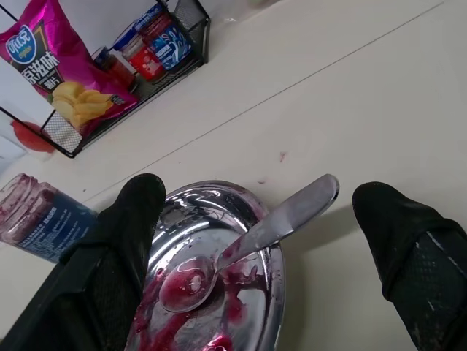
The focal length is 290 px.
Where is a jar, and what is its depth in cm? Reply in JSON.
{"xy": [42, 221], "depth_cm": 23.6}
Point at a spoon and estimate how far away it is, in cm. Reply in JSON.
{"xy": [188, 284], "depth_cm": 16.5}
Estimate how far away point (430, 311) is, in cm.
6.4
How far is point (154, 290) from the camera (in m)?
0.18
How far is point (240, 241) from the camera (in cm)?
13.6
